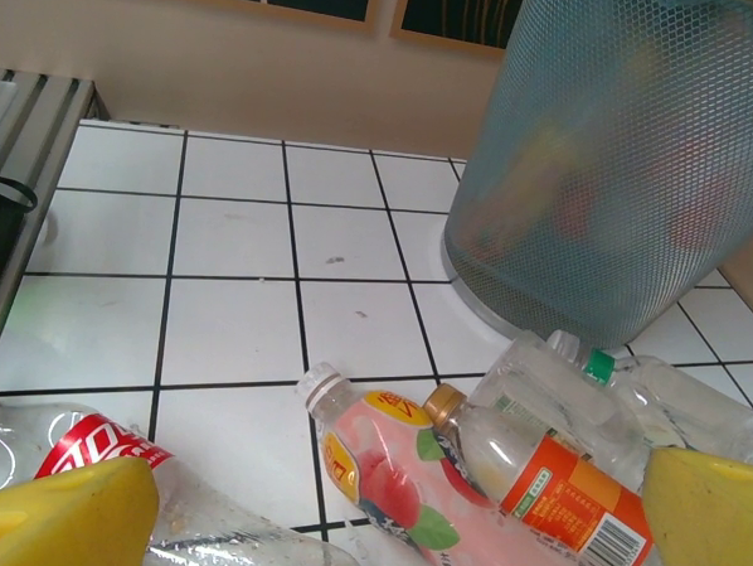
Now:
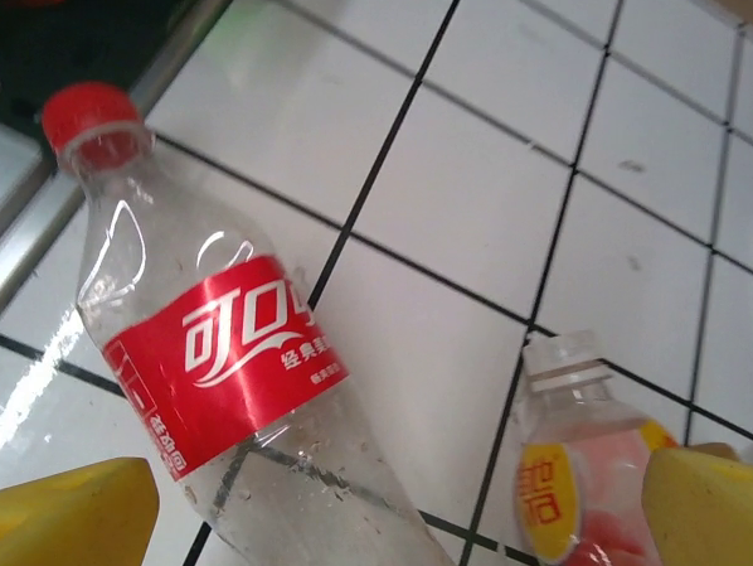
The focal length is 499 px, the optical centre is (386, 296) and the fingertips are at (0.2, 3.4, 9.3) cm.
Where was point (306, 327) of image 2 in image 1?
[133, 440]
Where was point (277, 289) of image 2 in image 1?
[105, 428]
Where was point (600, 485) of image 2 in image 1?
[354, 439]
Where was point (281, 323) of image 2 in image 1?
[114, 443]
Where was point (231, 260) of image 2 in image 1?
[69, 427]
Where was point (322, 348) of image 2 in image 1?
[148, 447]
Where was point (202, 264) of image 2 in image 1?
[52, 438]
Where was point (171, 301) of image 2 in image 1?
[40, 468]
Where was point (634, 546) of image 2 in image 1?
[382, 457]
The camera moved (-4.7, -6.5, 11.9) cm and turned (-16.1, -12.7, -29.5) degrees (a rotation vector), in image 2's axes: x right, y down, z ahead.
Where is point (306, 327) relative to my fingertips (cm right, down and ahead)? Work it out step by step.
Match in image 1: (133, 440)
Lens distortion: small
Without the rotation = (133, 440) rotated by (16.1, 12.7, 29.5) degrees = (258, 193)
Shift in y = 193 - 327 = -134 px
Pixels from centre = 193 - 296 = -103 px
Depth = (focal length × move down - pixels from centre × move ahead) / shift = (499 × (-6.5) - (-103) × 11.9) / (-134) = (-3243.5 - (-1225.7)) / (-134) = -2017.8 / (-134) = 15.1 cm
Right of the camera = (x - centre x) × depth / focal length = (306 - 386) × 15.1 / 499 = -2.4 cm
Down from the camera = (y - centre y) × depth / focal length = (327 - 296) × 15.1 / 499 = 0.9 cm
From the fingertips = (right, down, depth) - fingertips = (-2.4, 0.9, 15.1) - (0.2, 3.4, 9.3) = (-2.6, -2.5, 5.8) cm
Between the fingers? no
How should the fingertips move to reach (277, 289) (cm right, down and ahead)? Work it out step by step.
Match in image 1: (105, 428)
Lens distortion: small
Without the rotation = (105, 428) rotated by (16.1, 12.7, 29.5) degrees = (241, 171)
Shift in y = 171 - 289 = -118 px
Pixels from centre = 171 - 296 = -125 px
Depth = (focal length × move down - pixels from centre × move ahead) / shift = (499 × (-6.5) - (-125) × 11.9) / (-118) = (-3243.5 - (-1487.5)) / (-118) = -1756 / (-118) = 14.9 cm
Right of the camera = (x - centre x) × depth / focal length = (277 - 386) × 14.9 / 499 = -3.3 cm
Down from the camera = (y - centre y) × depth / focal length = (289 - 296) × 14.9 / 499 = -0.2 cm
From the fingertips = (right, down, depth) - fingertips = (-3.3, -0.2, 14.9) - (0.2, 3.4, 9.3) = (-3.5, -3.6, 5.6) cm
Between the fingers? no
